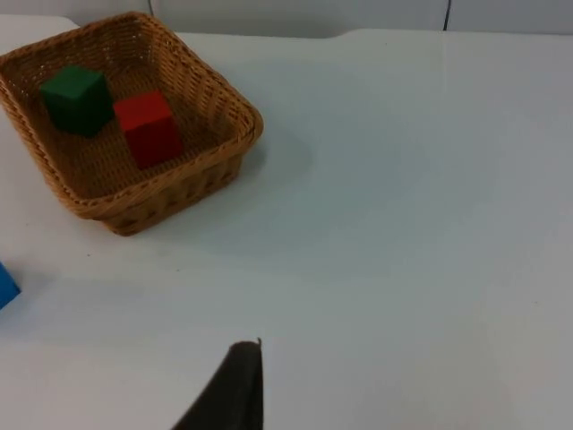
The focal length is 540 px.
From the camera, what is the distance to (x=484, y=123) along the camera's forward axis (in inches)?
23.33

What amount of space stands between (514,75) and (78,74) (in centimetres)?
49.1

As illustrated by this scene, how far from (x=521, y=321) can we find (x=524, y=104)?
286 millimetres

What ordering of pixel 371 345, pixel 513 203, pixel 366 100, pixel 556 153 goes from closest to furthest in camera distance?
1. pixel 371 345
2. pixel 513 203
3. pixel 556 153
4. pixel 366 100

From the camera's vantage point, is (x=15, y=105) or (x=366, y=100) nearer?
(x=15, y=105)

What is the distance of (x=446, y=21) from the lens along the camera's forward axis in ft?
2.304

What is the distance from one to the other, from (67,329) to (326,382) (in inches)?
8.49

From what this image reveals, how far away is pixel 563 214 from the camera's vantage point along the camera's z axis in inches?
19.86

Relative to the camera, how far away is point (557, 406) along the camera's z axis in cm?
38.9

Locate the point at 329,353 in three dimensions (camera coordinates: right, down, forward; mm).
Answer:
(34, 96, 425)

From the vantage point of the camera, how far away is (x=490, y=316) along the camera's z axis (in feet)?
1.440

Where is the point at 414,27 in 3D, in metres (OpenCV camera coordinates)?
(0.168, -0.264, 0.715)

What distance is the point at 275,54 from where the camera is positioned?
0.699m

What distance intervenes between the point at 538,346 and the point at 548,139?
0.821 ft

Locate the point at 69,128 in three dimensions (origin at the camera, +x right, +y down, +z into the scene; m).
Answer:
(-0.232, -0.110, 0.591)

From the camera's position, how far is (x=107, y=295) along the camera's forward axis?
1.544 feet

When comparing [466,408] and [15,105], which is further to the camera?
[15,105]

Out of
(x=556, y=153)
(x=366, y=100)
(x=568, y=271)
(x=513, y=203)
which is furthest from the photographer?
(x=366, y=100)

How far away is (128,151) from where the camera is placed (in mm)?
574

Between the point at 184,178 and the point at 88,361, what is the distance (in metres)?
0.170

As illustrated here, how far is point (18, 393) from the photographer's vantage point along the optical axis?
0.416 m

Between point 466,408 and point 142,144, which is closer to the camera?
point 466,408

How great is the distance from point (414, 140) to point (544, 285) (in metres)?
0.204
